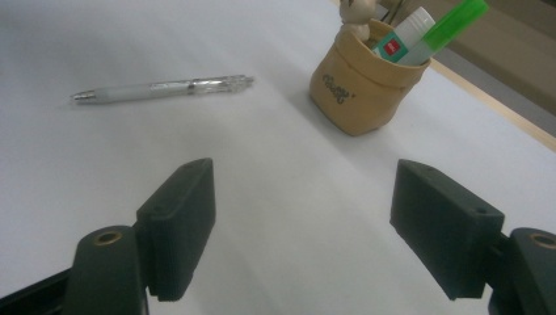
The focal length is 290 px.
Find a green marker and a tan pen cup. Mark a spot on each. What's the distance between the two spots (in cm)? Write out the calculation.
Green marker: at (428, 43), depth ~ 20.9 cm
Tan pen cup: at (362, 84), depth ~ 22.7 cm
Offset in the image plane ~ 5.1 cm
Depth offset = 22.7 - 20.9 = 1.8 cm
Distance = sqrt(offset in the image plane**2 + depth offset**2) = sqrt(5.1**2 + 1.8**2) = 5.4 cm
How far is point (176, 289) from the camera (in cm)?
6.8
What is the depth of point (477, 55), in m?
1.377
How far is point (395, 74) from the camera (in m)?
0.213
